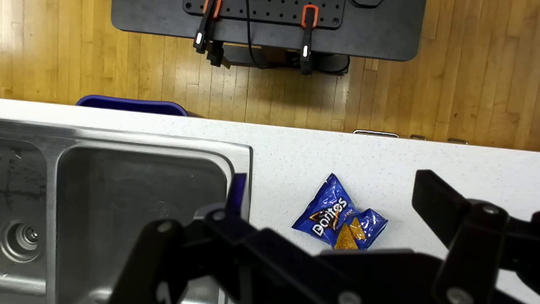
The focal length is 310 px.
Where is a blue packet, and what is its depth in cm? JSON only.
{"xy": [330, 210], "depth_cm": 55.8}
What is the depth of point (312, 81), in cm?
142.3
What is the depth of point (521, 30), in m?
1.323
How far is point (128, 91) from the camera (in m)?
1.489
